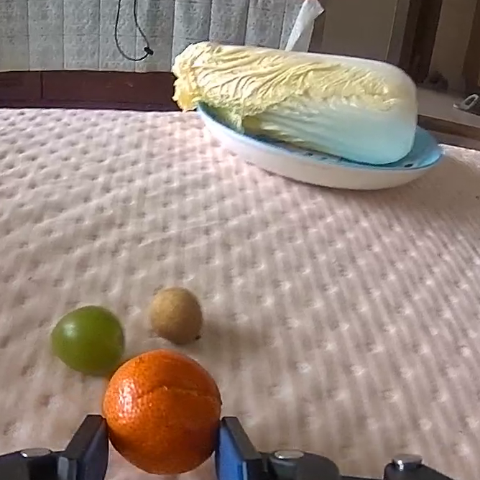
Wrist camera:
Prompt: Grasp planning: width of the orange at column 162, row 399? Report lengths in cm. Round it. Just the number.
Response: 3

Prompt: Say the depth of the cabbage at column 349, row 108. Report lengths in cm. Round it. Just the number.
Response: 36

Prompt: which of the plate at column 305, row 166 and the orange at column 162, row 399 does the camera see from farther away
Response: plate

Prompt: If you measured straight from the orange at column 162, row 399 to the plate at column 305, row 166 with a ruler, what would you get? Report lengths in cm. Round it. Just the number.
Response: 25

